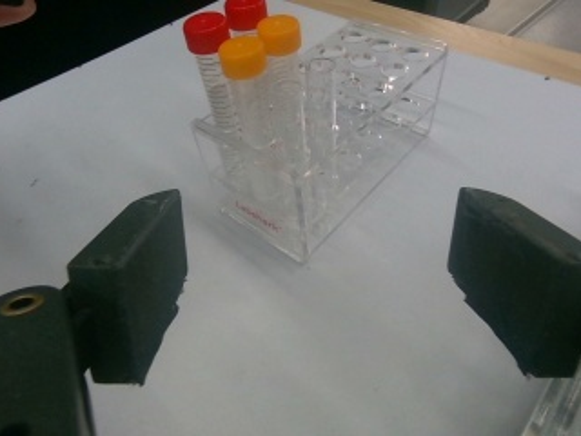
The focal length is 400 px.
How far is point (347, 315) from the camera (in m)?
0.217
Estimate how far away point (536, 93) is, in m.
0.334
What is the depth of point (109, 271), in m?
0.069
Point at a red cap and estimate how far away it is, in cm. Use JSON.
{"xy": [206, 29], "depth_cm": 17.7}
